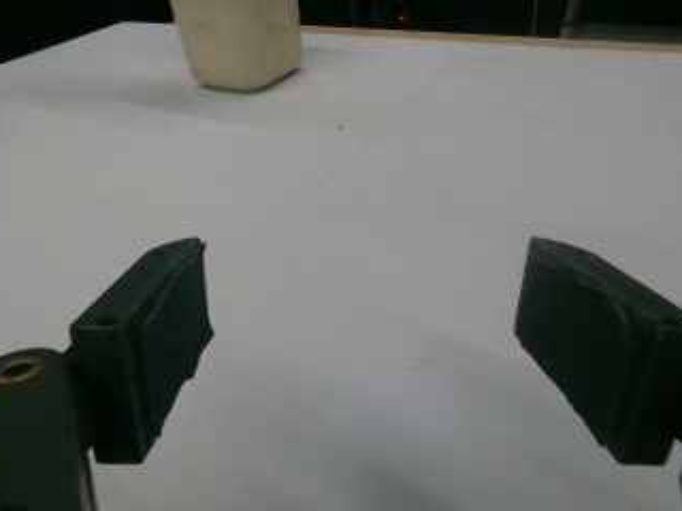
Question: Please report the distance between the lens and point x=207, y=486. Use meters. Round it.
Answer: 0.13 meters

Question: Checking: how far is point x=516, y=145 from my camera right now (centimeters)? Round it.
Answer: 27 centimeters

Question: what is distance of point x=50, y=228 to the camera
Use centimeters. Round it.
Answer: 24 centimeters

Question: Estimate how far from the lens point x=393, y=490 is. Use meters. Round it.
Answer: 0.13 meters

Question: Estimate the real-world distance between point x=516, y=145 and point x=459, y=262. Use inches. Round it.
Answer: 4 inches

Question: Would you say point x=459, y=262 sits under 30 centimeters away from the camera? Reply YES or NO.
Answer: YES

